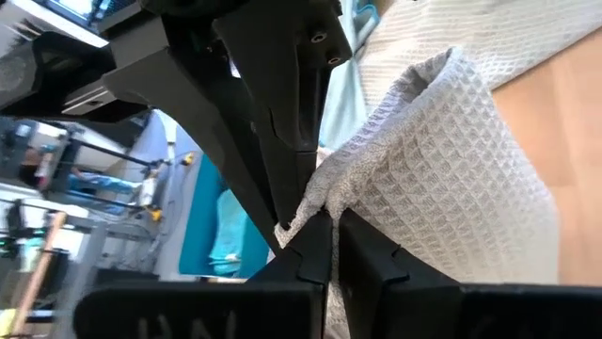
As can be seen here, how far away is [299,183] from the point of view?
0.367 ft

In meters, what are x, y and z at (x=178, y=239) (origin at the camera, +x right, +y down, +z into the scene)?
(-1.109, 0.593, 2.680)

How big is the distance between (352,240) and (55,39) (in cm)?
11.2

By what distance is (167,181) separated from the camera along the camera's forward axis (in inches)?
129.55

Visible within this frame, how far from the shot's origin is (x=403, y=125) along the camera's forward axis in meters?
0.110

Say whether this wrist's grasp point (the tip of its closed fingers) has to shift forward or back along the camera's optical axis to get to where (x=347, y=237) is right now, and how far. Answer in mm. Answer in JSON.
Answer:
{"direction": "back", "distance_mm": 25}

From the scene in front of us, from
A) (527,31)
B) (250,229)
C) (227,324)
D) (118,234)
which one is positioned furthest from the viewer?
(118,234)

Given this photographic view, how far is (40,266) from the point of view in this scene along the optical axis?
7.955ft

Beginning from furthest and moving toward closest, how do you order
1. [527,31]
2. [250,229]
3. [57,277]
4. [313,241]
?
[57,277], [250,229], [527,31], [313,241]

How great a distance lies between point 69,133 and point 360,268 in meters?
3.565

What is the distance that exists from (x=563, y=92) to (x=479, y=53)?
0.090 m

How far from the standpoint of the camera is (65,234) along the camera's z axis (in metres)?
2.736

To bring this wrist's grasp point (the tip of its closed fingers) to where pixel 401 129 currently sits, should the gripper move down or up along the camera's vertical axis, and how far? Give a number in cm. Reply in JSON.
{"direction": "up", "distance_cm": 3.5}

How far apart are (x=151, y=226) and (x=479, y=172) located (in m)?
3.494

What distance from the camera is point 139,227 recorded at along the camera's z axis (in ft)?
10.494

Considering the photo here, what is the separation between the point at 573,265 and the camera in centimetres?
22.2

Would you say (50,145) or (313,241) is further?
(50,145)

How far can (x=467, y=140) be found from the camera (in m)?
0.123

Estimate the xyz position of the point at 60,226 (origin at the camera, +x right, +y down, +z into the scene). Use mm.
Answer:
(-2105, 467, 2605)

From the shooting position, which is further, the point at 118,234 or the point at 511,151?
the point at 118,234

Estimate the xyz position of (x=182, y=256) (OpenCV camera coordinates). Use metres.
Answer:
(-0.207, 0.143, 0.515)

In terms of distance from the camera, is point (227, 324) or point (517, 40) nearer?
point (227, 324)

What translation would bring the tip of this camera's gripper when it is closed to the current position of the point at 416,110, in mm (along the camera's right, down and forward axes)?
(31, -42, 2)

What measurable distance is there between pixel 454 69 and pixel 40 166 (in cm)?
360.6

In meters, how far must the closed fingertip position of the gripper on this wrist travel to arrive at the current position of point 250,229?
0.324

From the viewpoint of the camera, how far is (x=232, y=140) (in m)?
0.111

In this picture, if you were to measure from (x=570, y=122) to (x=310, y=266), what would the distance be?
29.6 cm
